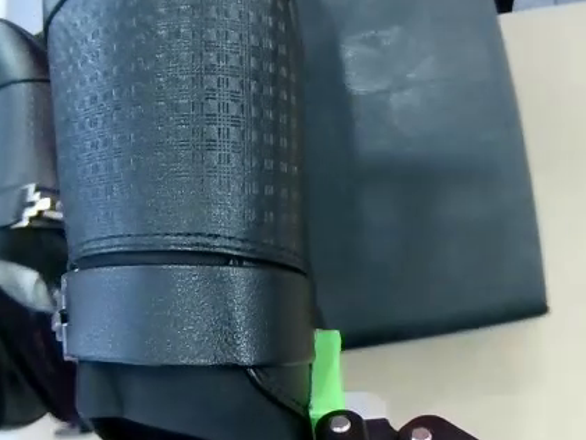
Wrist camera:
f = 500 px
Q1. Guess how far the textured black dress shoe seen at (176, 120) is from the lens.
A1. About 99 millimetres.

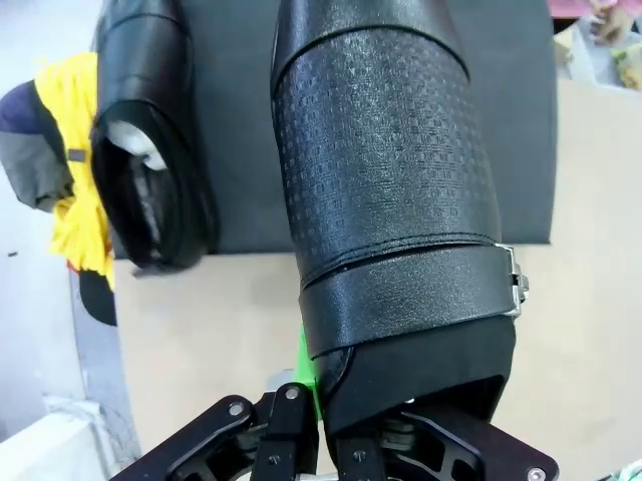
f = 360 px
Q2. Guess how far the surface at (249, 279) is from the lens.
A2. About 383 millimetres.

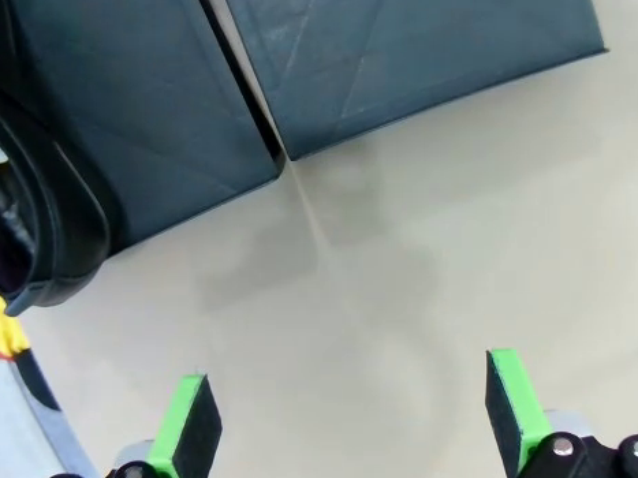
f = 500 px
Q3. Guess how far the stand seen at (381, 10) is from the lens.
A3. About 254 millimetres.

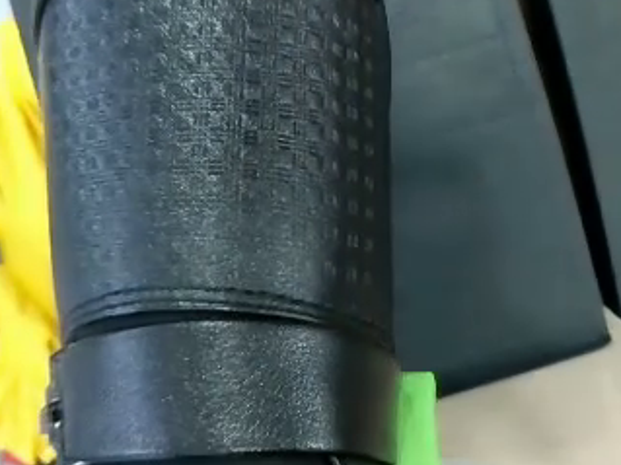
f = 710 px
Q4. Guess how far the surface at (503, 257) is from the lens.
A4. About 292 millimetres.

